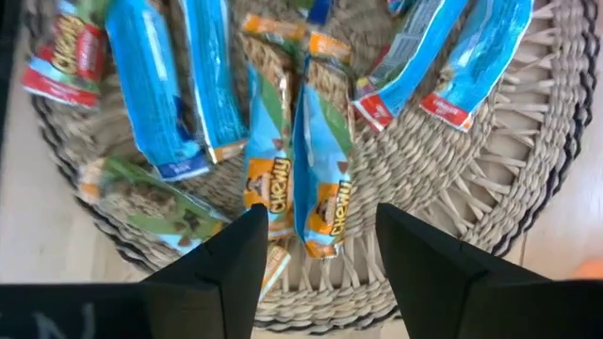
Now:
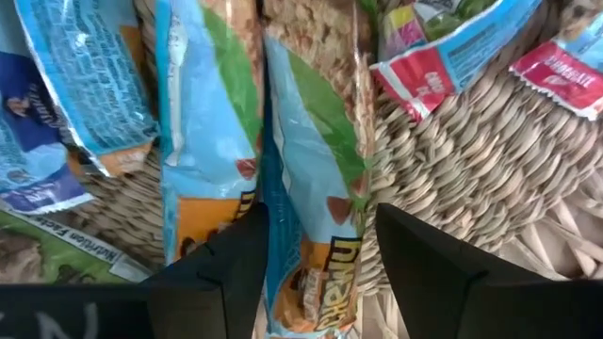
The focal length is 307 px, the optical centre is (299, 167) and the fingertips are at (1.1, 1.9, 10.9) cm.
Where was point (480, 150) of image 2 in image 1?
[412, 148]
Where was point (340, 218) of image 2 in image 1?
[343, 171]
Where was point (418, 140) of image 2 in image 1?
[379, 143]
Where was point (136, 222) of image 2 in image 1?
[221, 191]
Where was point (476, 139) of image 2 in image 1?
[409, 143]
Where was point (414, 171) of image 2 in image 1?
[377, 160]
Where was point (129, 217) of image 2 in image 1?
[217, 189]
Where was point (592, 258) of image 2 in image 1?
[479, 209]
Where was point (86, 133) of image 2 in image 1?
[213, 135]
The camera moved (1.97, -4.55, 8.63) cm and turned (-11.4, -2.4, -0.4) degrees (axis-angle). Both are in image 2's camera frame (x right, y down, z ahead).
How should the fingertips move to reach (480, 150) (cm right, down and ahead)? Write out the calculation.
In image 1: (412, 148)
Lens distortion: small
Corrected for the turn = (412, 148) rotated by (11.4, 2.4, 0.4) degrees = (431, 85)
Parallax in y = 85 - 150 = -65 px
Pixels from centre = 85 - 167 = -82 px
Depth = (focal length * move down - pixels from centre * move ahead) / parallax = (307 * (-4.55) - (-82) * 8.63) / (-65) = (-1396.85 - (-707.66)) / (-65) = -689.19 / (-65) = 10.6 cm
Right of the camera = (x - centre x) * depth / focal length = (480 - 299) * 10.6 / 307 = 6.2 cm
Down from the camera = (y - centre y) * depth / focal length = (150 - 167) * 10.6 / 307 = -0.6 cm
Offset = (right, down, depth) - fingertips = (6.2, -0.6, 10.6) - (1.1, 1.9, 10.9) = (5.1, -2.5, -0.3) cm
Between the fingers? no
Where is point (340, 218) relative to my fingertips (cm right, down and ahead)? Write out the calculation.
In image 1: (343, 171)
Lens distortion: small
Corrected for the turn = (343, 171) rotated by (11.4, 2.4, 0.4) degrees = (357, 109)
Parallax in y = 109 - 218 = -109 px
Pixels from centre = 109 - 167 = -58 px
Depth = (focal length * move down - pixels from centre * move ahead) / parallax = (307 * (-4.55) - (-58) * 8.63) / (-109) = (-1396.85 - (-500.54)) / (-109) = -896.31 / (-109) = 8.2 cm
Right of the camera = (x - centre x) * depth / focal length = (340 - 299) * 8.2 / 307 = 1.1 cm
Down from the camera = (y - centre y) * depth / focal length = (218 - 167) * 8.2 / 307 = 1.4 cm
Offset = (right, down, depth) - fingertips = (1.1, 1.4, 8.2) - (1.1, 1.9, 10.9) = (0.0, -0.5, -2.7) cm
Between the fingers? maybe
